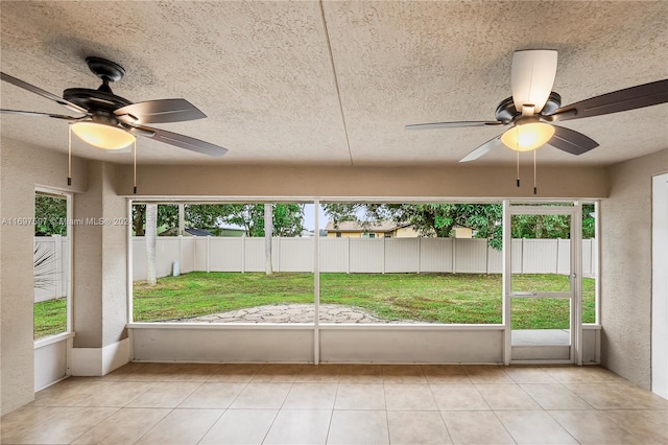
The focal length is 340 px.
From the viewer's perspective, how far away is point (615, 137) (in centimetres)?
295

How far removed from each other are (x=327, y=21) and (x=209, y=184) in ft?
10.6

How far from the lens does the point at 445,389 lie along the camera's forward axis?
3.51m

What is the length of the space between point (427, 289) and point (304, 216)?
2703 millimetres

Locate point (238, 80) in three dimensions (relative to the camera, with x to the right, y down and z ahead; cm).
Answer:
(-55, -81, 193)

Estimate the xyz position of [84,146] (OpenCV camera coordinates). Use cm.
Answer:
(-248, -75, 333)

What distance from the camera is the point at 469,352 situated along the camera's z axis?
13.9ft

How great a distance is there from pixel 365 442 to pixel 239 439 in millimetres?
994

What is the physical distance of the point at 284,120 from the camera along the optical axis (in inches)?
101

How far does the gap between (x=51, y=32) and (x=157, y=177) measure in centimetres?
293

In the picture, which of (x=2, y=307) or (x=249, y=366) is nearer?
(x=2, y=307)

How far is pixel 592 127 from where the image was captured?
2682 mm

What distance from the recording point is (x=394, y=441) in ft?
8.56

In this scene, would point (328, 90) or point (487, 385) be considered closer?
point (328, 90)

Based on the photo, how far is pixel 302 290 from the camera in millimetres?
6441

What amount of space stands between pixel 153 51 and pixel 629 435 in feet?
14.0

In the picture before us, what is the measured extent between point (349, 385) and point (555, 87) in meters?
3.22

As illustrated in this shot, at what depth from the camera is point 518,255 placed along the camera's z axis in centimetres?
443

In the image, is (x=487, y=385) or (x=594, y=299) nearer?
(x=487, y=385)

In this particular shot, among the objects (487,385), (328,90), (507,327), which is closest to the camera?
(328,90)

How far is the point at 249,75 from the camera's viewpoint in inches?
73.6

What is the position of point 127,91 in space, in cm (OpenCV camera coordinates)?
(-126, -80, 205)

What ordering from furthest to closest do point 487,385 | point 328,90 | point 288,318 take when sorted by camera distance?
point 288,318, point 487,385, point 328,90
